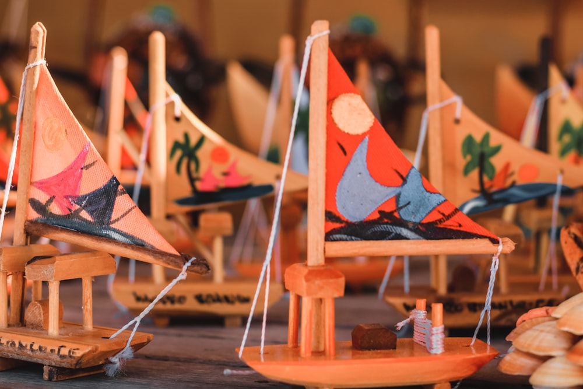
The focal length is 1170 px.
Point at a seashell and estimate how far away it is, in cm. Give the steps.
Pixel: (545, 340)
Endpoints: (512, 341), (578, 339)
Size in the image = √((578 - 512)² + (341 - 339)²) = 66 px
Actual size ≈ 2.7 cm
Depth = focal length · actual size / size in the image = 1170 · 2.7 / 66 = 47.9 cm
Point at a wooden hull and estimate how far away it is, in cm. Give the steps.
Pixel: (474, 304)
Endpoints: (388, 302), (575, 292)
Size in the image = √((575 - 388)² + (302 - 292)²) = 187 px
Actual size ≈ 10.0 cm
Depth = focal length · actual size / size in the image = 1170 · 10.0 / 187 = 62.6 cm
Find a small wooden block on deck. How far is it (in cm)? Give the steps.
Pixel: (69, 266)
Endpoints: (26, 270), (115, 262)
Size in the image = √((115 - 26)² + (270 - 262)²) = 89 px
Actual size ≈ 4.0 cm
Depth = focal length · actual size / size in the image = 1170 · 4.0 / 89 = 52.6 cm
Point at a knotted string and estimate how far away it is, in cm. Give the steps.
Pixel: (281, 191)
Endpoints: (239, 357), (313, 35)
Size in the image = √((313 - 239)² + (357 - 35)²) = 330 px
Actual size ≈ 14.2 cm
Depth = focal length · actual size / size in the image = 1170 · 14.2 / 330 = 50.3 cm
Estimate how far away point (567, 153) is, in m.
0.728
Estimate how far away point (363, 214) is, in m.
0.504
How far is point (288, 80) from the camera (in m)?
0.794
